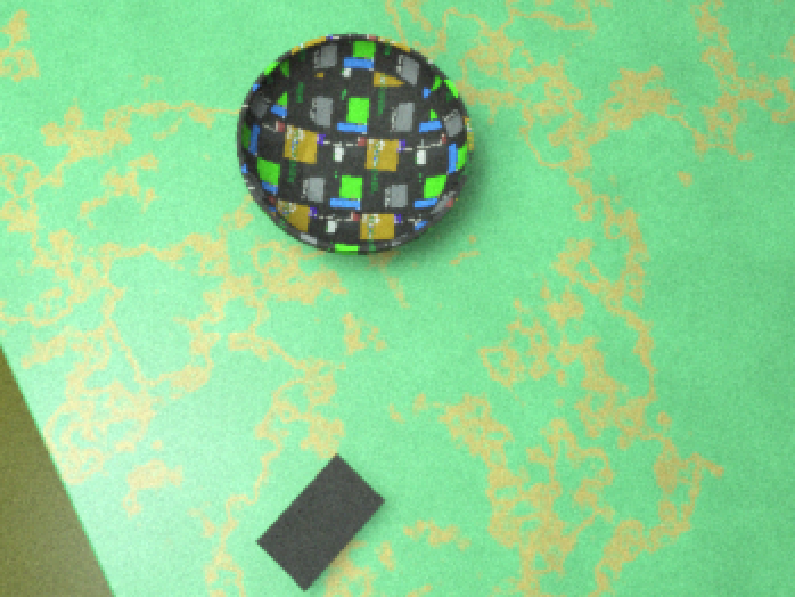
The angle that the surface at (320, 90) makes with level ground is 38°.
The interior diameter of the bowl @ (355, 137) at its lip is 16.6 cm.
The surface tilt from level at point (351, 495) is 1°.
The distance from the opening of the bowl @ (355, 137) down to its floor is 5.4 cm.
